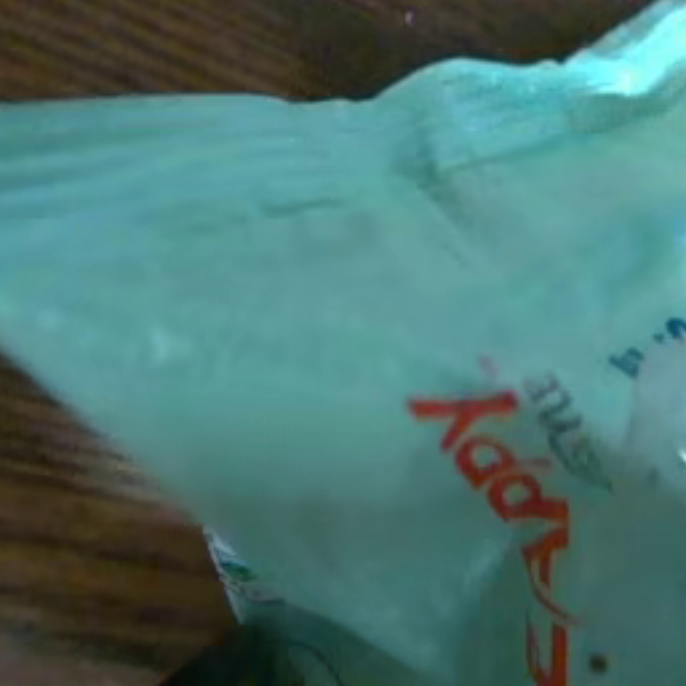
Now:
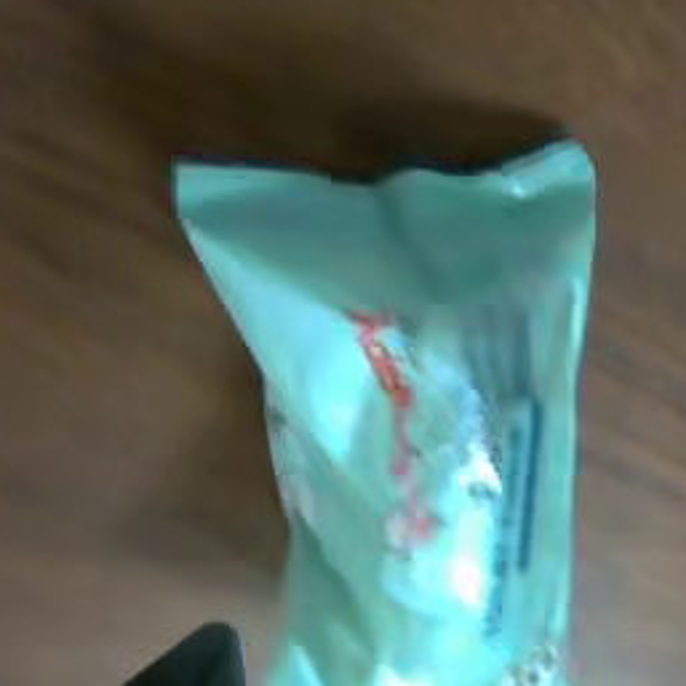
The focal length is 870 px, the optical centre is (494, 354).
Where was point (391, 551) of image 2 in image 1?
moved
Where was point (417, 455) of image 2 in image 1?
moved
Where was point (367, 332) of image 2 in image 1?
moved
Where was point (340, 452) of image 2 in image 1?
moved
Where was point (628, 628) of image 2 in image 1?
out of view
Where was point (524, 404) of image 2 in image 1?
moved
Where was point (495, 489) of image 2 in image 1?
moved
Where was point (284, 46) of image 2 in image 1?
out of view
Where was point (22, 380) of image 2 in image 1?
out of view
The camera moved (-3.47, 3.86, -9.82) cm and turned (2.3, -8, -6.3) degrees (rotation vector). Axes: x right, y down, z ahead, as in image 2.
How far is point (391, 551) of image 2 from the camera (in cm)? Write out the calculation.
Same point in image 1: it moved, so can't triangulate
Depth by eye ≈ 14.0 cm
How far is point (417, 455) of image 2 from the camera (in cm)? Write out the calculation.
Same point in image 1: it moved, so can't triangulate
Depth by eye ≈ 13.6 cm
